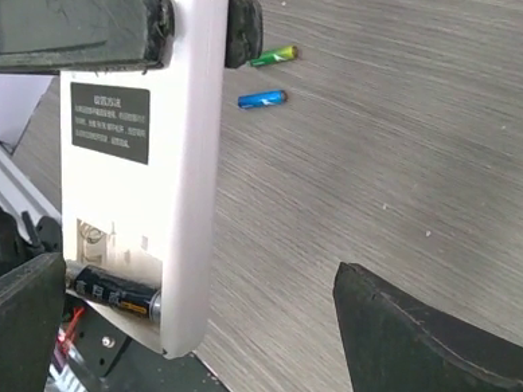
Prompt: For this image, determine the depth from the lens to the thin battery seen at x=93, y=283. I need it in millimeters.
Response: 144 millimetres

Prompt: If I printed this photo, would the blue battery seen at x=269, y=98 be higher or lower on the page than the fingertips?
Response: higher

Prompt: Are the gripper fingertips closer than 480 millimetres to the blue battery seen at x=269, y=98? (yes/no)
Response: yes

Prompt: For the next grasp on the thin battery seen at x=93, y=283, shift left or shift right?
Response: left

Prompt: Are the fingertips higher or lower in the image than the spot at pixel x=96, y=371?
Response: higher

